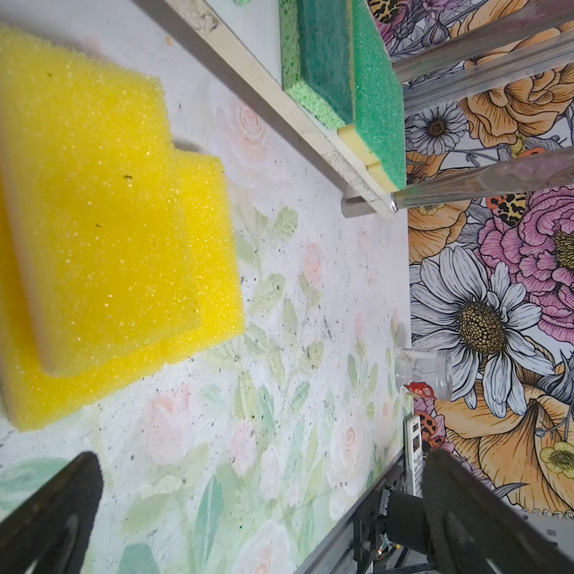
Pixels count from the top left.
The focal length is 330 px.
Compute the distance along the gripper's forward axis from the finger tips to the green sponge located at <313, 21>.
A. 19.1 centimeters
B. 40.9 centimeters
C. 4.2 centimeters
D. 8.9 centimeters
A.
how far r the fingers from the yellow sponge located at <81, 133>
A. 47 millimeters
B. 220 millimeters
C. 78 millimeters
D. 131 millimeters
D.
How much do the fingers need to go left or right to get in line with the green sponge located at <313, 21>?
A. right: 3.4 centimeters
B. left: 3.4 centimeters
A.
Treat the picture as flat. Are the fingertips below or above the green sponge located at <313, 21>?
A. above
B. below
B.
